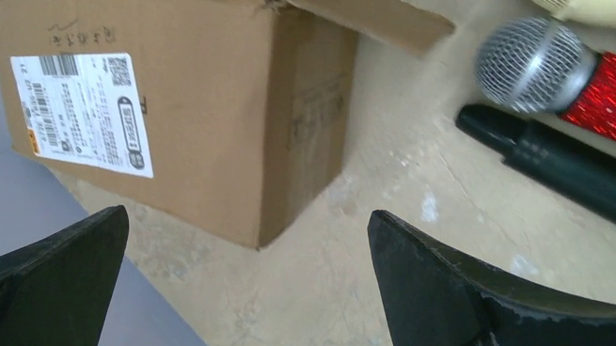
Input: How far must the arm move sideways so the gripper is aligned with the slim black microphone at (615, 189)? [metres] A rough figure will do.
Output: The side offset from the fingertips to the slim black microphone at (615, 189) works out to 0.19 metres right.
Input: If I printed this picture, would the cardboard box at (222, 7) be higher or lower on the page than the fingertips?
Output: The cardboard box at (222, 7) is higher in the picture.
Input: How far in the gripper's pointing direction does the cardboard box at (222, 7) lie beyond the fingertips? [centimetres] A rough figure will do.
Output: The cardboard box at (222, 7) lies ahead of the gripper tips, along the gripper axis, by 9 centimetres.
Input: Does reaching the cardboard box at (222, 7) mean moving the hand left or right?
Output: Aligning the TCP with the cardboard box at (222, 7) requires a shift to the left.
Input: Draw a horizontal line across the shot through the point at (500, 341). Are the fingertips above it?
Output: Yes.
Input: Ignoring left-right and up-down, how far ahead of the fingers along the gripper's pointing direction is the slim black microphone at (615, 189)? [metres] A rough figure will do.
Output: The axial distance from the jaws to the slim black microphone at (615, 189) is 0.05 metres.
